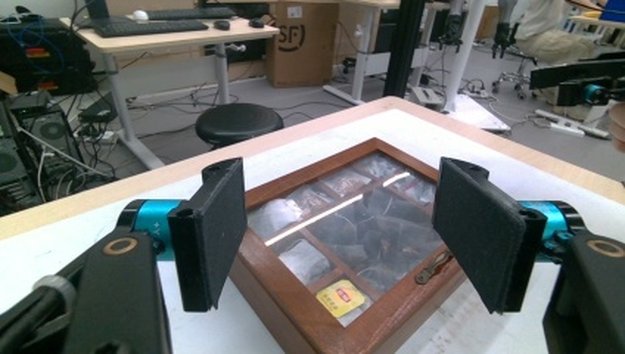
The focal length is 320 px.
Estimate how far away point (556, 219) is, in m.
0.077
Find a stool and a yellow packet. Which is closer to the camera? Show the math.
Stool: pixel (235, 121), depth: about 111.7 cm
Yellow packet: pixel (341, 298), depth: about 24.8 cm
Compare the depths: 24.8 < 111.7
Closer to the camera: yellow packet
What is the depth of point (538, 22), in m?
2.598
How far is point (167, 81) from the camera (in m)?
1.835
